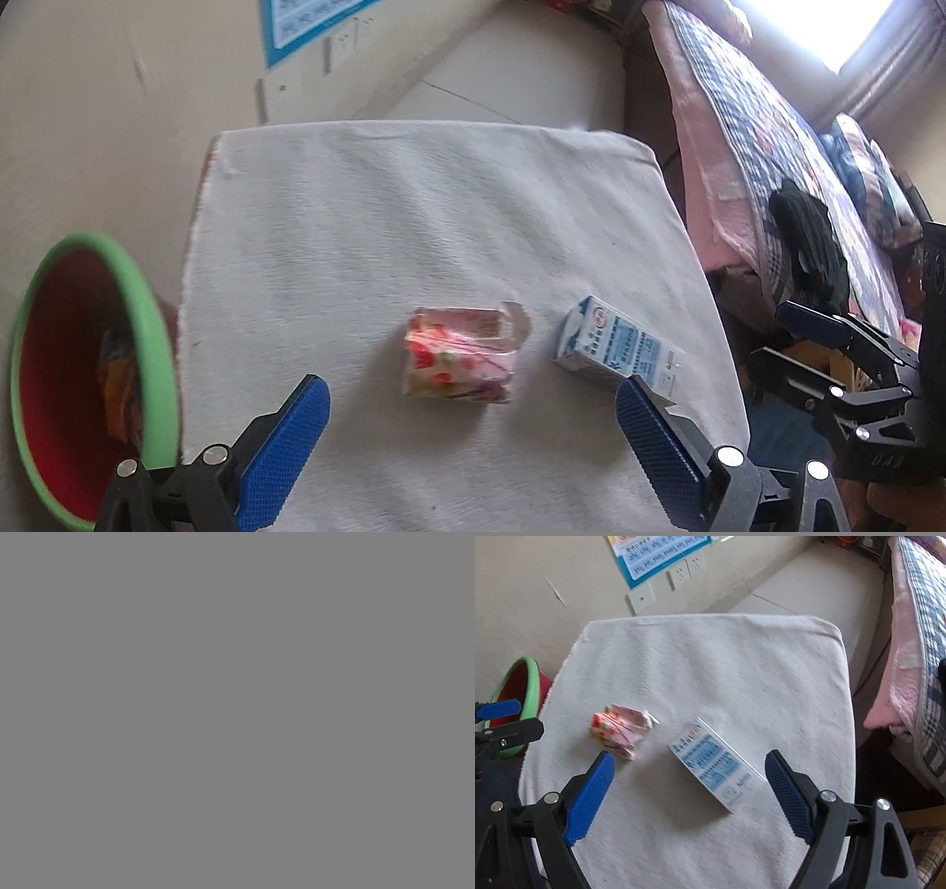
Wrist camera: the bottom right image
- What's the actual width across the white box near (716, 762)?
- around 5.0 cm
- For this image, determine the depth of the white box near (716, 762).
- around 22.4 cm
